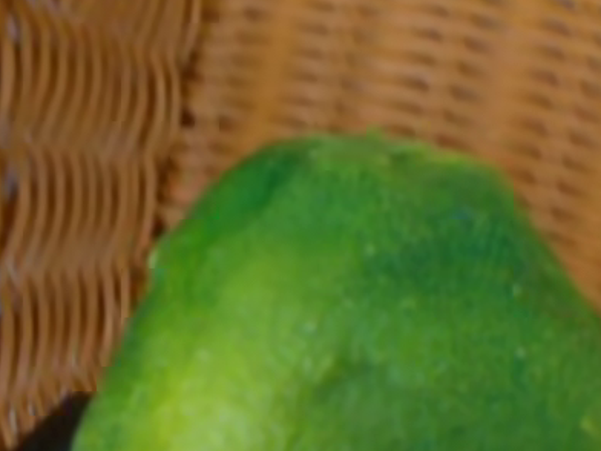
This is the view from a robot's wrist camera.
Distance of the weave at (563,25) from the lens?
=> Roughly 199mm.
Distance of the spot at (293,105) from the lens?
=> Roughly 204mm.
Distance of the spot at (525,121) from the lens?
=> Roughly 201mm.
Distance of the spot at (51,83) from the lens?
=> Roughly 166mm.
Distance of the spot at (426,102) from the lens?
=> Roughly 202mm.
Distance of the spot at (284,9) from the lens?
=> Roughly 203mm.
